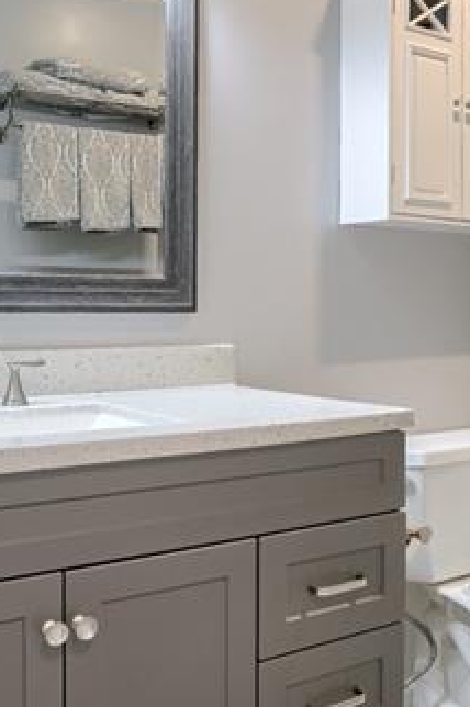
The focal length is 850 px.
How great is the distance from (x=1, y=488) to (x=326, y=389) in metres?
1.14

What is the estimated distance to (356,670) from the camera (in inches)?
57.0

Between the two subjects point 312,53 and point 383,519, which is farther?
point 312,53

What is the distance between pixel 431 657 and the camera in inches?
84.2

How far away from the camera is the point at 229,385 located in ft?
6.19

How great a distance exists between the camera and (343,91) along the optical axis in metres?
2.05

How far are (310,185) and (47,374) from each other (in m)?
0.81

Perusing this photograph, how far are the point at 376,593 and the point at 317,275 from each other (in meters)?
0.86

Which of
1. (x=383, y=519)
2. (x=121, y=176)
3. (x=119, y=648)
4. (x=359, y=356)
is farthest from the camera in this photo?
(x=359, y=356)

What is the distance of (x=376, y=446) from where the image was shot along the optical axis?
1.44 metres

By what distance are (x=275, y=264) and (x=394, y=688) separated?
96cm

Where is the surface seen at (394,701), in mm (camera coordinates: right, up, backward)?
(278, -599, -1502)

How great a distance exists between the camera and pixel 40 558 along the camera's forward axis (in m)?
1.14

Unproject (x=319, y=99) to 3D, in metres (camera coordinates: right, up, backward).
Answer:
(0.21, 0.63, -2.05)

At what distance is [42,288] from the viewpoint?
1677 mm

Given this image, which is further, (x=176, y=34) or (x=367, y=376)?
(x=367, y=376)

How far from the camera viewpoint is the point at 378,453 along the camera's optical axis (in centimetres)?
145

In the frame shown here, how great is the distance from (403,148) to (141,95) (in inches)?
24.5

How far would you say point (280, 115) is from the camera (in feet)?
6.55

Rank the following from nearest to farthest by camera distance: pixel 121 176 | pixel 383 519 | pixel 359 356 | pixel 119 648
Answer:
pixel 119 648, pixel 383 519, pixel 121 176, pixel 359 356

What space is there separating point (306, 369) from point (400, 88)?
2.31 feet

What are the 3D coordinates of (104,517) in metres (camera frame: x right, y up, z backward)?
(-0.18, -0.22, -1.18)

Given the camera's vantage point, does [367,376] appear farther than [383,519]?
Yes
